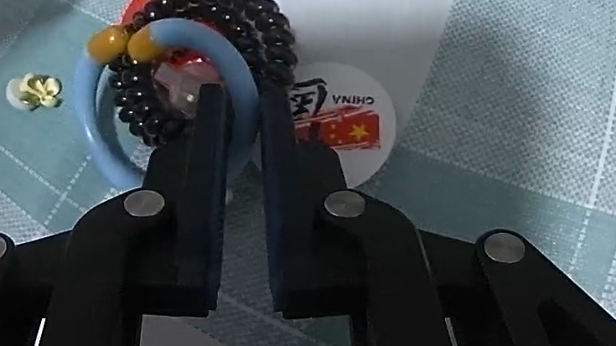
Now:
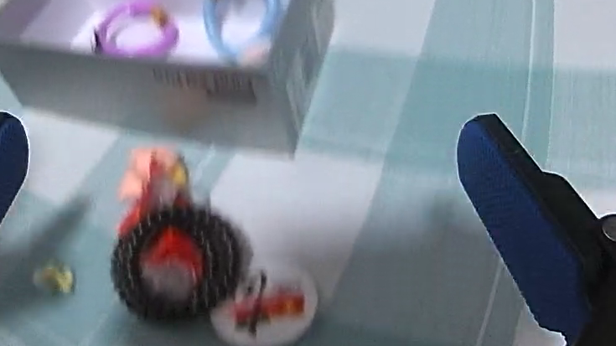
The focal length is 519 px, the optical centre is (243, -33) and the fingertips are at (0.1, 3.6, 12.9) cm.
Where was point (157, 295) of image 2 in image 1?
[173, 112]
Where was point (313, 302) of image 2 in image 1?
[391, 126]
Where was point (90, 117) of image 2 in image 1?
out of view
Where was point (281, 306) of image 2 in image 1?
[347, 131]
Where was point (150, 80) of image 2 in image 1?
out of view
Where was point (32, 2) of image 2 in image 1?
out of view
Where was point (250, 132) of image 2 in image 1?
out of view
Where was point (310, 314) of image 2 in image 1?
[387, 144]
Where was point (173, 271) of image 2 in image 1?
[199, 73]
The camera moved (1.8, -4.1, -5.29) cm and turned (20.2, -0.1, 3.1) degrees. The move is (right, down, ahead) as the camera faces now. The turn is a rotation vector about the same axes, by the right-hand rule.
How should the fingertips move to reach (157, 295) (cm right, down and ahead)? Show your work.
Same point in image 1: (173, 112)
Lens distortion: too large to triangulate
Depth by eye ≈ 17.1 cm
Right of the camera ≈ -3.4 cm
Down from the camera ≈ 12.8 cm
Offset = (right, down, depth) - fingertips = (-3.4, 12.8, 17.1) - (0.1, 3.6, 12.9) = (-3.5, 9.2, 4.2) cm
If I closed now, would that point be between the fingertips? no
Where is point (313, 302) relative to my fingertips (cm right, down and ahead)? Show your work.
Same point in image 1: (391, 126)
Lens distortion: significant, but it mostly cancels in the depth
With the camera's turn undone = (391, 126) rotated by (-20.2, 0.1, -3.1) degrees = (437, 350)
Parallax in x = 437 - 313 = 124 px
Pixels from centre = 437 - 243 = 194 px
Depth = (focal length × move right - pixels from centre × move ahead) / parallax = (519 × 1.8 - 194 × (-5.29)) / 124 = (934.2 - (-1026.26)) / 124 = 1960.46 / 124 = 15.8 cm
Right of the camera ≈ 2.5 cm
Down from the camera ≈ 12.1 cm
Offset = (right, down, depth) - fingertips = (2.5, 12.1, 15.8) - (0.1, 3.6, 12.9) = (2.4, 8.5, 2.9) cm
If I closed now, would that point be between the fingertips? no
